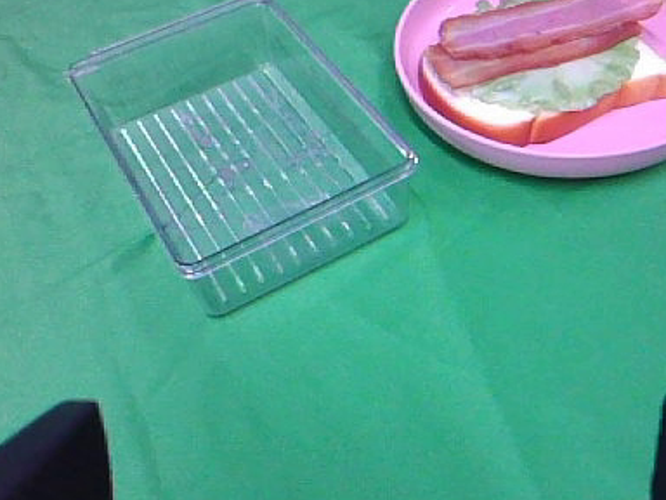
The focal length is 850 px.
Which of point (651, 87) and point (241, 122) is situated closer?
point (651, 87)

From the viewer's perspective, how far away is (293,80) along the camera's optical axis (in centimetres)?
54.7

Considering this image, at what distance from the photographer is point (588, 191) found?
46.8cm

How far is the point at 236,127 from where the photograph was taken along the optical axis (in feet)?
1.752

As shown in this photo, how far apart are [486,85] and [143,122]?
217mm

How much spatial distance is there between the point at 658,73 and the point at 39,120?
385mm

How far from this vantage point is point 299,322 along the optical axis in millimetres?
434

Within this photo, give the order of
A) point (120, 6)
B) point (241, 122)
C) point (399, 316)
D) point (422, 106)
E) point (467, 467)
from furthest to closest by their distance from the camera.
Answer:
point (120, 6) > point (241, 122) > point (422, 106) > point (399, 316) > point (467, 467)

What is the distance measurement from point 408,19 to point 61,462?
474 mm

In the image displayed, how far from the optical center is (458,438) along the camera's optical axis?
0.384 metres

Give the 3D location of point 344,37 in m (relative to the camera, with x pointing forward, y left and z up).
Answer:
(0.582, -0.008, 0.145)

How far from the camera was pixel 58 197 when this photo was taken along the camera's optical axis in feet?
1.684

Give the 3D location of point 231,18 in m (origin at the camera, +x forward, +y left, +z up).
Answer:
(0.543, 0.064, 0.146)

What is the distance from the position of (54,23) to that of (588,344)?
1.457 ft

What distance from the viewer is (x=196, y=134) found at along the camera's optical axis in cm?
53.4

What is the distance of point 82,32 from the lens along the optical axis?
2.030 ft

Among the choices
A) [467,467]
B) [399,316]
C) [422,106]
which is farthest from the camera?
[422,106]

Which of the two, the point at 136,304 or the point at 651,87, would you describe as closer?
the point at 136,304

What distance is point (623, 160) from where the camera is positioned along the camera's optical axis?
0.450m

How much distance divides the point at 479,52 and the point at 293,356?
8.46 inches

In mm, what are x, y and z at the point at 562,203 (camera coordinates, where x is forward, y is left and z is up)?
(464, -126, 25)

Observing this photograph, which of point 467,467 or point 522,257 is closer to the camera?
point 467,467

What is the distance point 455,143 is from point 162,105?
196 millimetres
